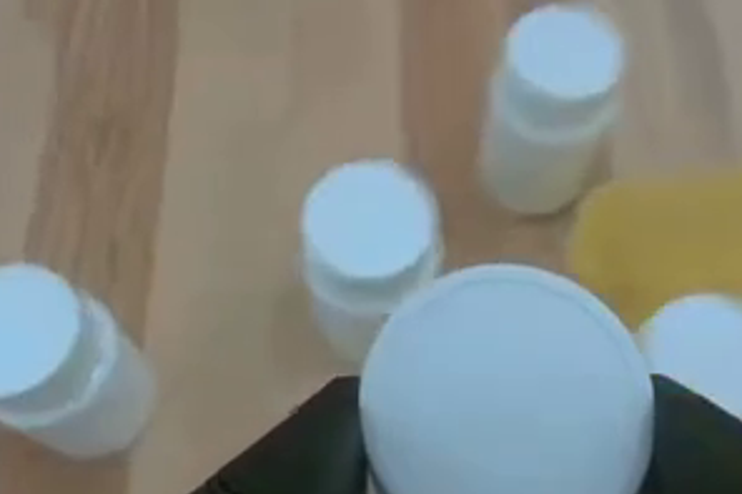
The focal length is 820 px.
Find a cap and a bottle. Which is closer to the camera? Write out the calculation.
Cap: pixel (505, 397), depth ≈ 9.7 cm
Bottle: pixel (36, 352), depth ≈ 19.9 cm
Compare the depths: 9.7 < 19.9
Answer: cap
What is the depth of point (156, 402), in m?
0.266
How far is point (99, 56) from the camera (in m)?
0.321
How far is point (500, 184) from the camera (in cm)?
29.1
